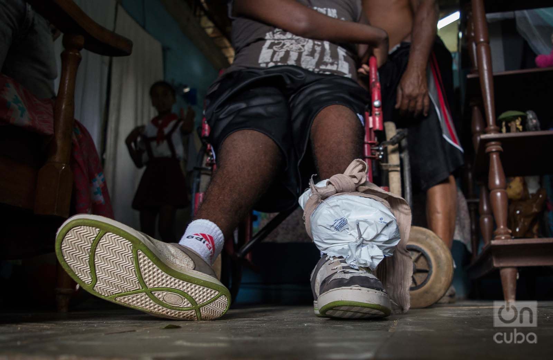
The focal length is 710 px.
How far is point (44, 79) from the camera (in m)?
1.646
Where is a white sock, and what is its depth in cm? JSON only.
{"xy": [203, 239], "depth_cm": 131.4}
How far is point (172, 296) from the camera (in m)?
1.163
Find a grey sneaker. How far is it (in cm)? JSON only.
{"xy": [140, 269], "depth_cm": 113.3}
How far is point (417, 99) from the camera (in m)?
1.948
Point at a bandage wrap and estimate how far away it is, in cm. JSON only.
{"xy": [350, 218], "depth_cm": 122.1}
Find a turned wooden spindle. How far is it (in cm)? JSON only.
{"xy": [61, 138], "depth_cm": 148.0}
